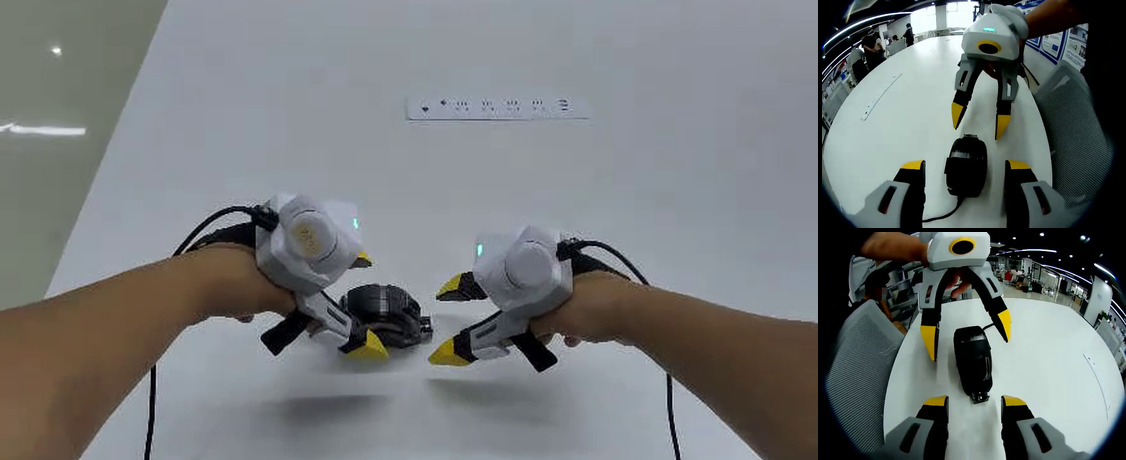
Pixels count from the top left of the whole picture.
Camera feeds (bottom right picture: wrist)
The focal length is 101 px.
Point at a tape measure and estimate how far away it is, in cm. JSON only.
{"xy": [973, 360], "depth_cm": 11.1}
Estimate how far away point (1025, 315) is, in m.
0.33
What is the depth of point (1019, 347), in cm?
21.5
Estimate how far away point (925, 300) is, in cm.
10.7
